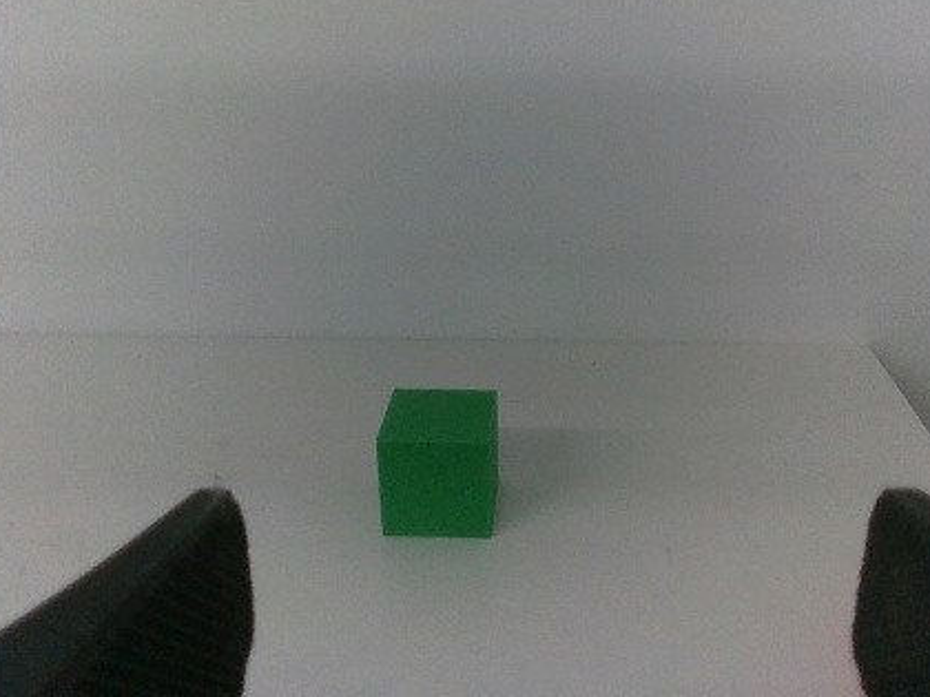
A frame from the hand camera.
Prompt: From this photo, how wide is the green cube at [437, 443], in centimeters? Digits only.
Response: 5.3

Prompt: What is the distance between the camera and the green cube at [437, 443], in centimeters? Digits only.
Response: 45.0

